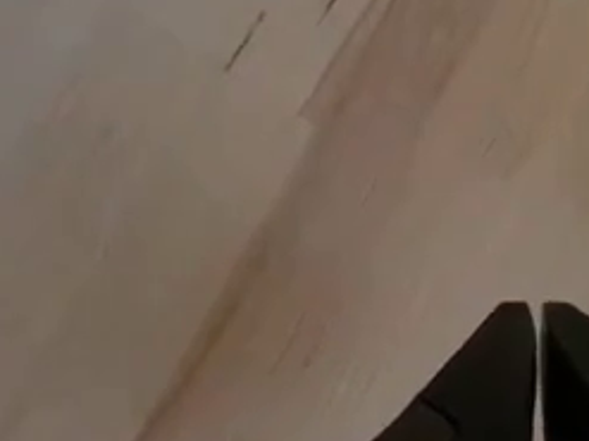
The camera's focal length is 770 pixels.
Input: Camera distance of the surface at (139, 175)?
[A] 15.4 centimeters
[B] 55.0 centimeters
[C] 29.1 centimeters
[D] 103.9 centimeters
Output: A
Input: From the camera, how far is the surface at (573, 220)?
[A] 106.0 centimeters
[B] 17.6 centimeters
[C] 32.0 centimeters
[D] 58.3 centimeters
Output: B
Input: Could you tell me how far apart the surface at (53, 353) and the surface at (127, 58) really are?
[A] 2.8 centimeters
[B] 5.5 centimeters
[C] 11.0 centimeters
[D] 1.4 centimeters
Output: B
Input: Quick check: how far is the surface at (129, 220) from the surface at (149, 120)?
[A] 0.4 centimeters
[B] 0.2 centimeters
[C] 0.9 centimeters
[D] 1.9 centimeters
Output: D
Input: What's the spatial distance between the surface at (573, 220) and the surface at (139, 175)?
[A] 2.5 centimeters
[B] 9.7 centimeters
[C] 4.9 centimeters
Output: B
